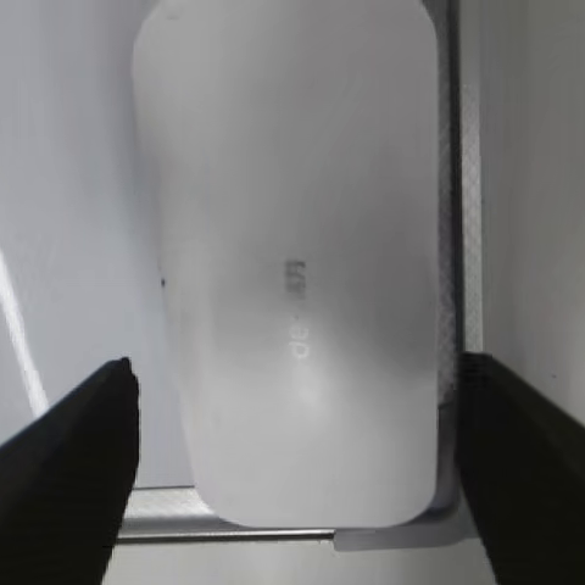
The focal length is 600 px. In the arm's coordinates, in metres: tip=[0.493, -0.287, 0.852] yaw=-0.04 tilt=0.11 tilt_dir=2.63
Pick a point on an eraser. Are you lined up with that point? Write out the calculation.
Eraser: at (291, 244)
Spot straight below the gripper: (300, 356)
Gap right in the picture ≈ -0.002 m
Gap up in the picture ≈ 0.026 m
Picture right, in the arm's axes = (cos(yaw), sin(yaw)) = (cos(-0.04), sin(-0.04)) = (0.999, -0.040)
Picture up, in the arm's axes = (-sin(yaw), cos(yaw)) = (0.040, 0.999)
Move = gap right × picture right + gap up × picture up = -0.002 × (0.999, -0.040) + 0.026 × (0.040, 0.999) = (-0.001, 0.026) m
Goal = tip + move = (0.493, -0.287) + (-0.001, 0.026) = (0.492, -0.261) m
Distance to move = √((-0.001)² + 0.026²) = 0.026 m
Lined up (within 0.02 m)? 0.026 ≥ 0.02, so no
